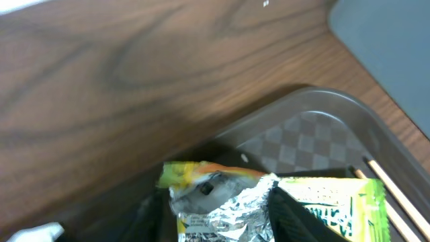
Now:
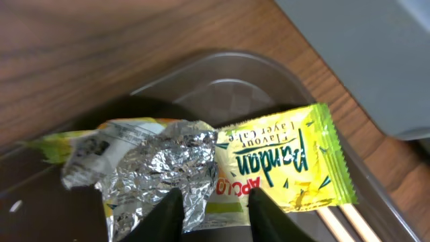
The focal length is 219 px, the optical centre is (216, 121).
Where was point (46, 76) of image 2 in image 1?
[168, 103]
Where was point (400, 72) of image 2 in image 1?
out of view
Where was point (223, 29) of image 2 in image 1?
[302, 67]
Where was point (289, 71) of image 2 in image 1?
[367, 106]
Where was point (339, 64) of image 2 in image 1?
[406, 100]
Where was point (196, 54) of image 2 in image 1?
[282, 88]
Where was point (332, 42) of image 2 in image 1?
[400, 81]
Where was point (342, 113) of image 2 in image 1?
[411, 143]
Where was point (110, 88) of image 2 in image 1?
[217, 115]
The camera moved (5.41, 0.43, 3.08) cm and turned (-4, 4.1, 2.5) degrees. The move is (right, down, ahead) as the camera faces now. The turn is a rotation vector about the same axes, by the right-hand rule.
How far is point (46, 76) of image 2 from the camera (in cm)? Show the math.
Same point in image 1: (168, 103)
Lens distortion: small
Corrected for the turn = (168, 103) rotated by (4, -4.1, -2.5) degrees = (150, 90)
Parallax in x = 150 - 46 = 104 px
Pixels from centre = 150 - 216 = -66 px
Depth = (focal length * move right - pixels from centre * move ahead) / parallax = (219 * 5.41 - (-66) * 3.08) / 104 = (1184.79 - (-203.28)) / 104 = 1388.07 / 104 = 13.3 cm
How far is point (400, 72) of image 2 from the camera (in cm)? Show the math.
Same point in image 1: out of view, so can't triangulate
Estimated depth ~ 12.6 cm
